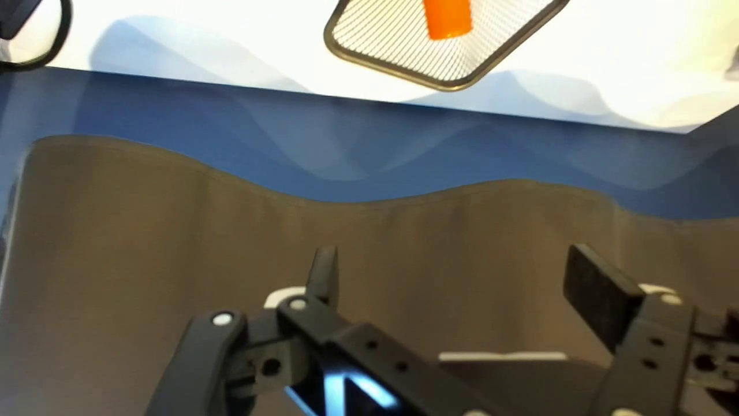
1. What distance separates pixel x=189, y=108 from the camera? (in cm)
Roughly 45.1 centimetres
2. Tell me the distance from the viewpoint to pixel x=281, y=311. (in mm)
Roughly 111 millimetres
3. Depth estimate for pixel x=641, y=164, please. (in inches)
Roughly 21.0 inches
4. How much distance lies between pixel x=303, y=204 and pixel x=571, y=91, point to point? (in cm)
Roughly 30.2 centimetres
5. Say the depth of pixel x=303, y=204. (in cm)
Roughly 35.4 centimetres
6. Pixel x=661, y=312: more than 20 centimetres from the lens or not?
No
